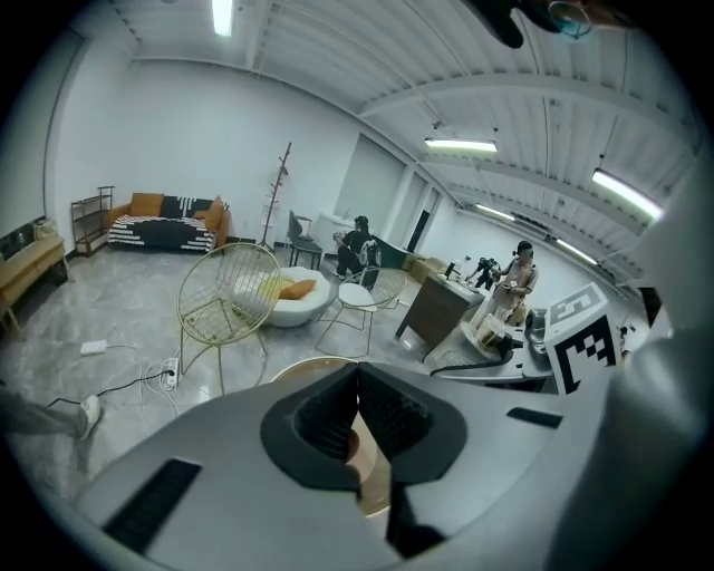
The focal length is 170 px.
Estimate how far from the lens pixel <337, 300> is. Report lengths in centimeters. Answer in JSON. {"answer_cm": 200.7}
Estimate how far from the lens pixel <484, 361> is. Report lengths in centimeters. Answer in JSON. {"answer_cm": 14.0}
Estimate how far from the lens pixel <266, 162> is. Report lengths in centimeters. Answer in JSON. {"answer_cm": 206.3}
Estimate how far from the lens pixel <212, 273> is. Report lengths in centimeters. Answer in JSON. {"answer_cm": 156.3}
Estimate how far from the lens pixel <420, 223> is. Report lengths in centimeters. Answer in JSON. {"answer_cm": 483.2}
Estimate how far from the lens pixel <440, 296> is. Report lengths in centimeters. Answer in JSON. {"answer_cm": 139.7}
